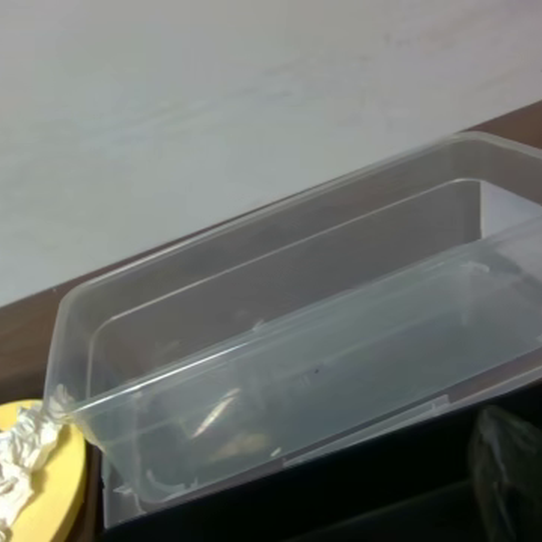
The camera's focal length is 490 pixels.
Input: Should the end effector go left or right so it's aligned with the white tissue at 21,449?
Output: left
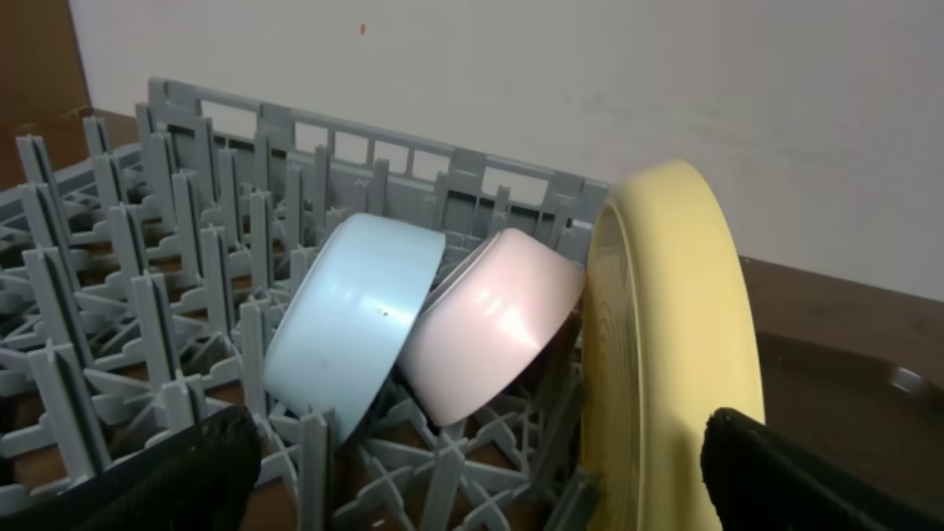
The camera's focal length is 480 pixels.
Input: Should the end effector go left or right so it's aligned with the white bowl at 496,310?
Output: right
